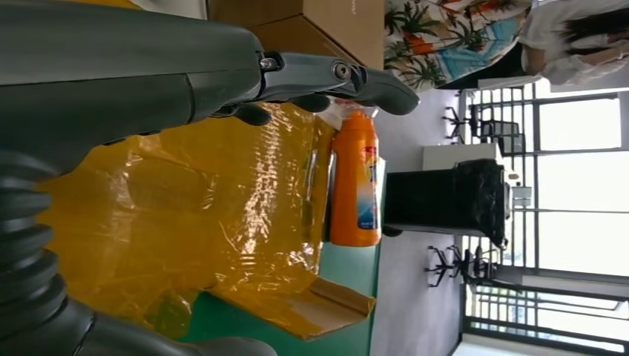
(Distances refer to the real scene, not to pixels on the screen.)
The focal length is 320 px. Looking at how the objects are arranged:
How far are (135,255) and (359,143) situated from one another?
341 mm

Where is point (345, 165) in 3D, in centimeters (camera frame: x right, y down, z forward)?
(4.4, -1.5, 47.4)

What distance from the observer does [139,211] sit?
0.219 meters

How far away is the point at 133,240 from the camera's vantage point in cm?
21.6

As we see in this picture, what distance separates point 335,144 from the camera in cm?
47.6

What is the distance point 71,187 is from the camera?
185 mm

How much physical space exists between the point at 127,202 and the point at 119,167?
24 millimetres

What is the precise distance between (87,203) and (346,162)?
1.112 ft

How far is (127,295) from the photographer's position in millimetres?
213

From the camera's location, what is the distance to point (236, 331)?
30.4 centimetres

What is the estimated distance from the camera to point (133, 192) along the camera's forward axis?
216mm

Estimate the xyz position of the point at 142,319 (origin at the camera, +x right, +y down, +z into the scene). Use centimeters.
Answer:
(-12.1, 10.0, 22.1)

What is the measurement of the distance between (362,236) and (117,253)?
0.341m

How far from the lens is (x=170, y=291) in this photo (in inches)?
9.44

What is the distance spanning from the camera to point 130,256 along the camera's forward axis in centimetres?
21.4

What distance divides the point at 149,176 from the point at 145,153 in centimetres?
1.6

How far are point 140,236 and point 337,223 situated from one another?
0.295 m

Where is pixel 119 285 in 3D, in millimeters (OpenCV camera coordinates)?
(-128, 72, 208)
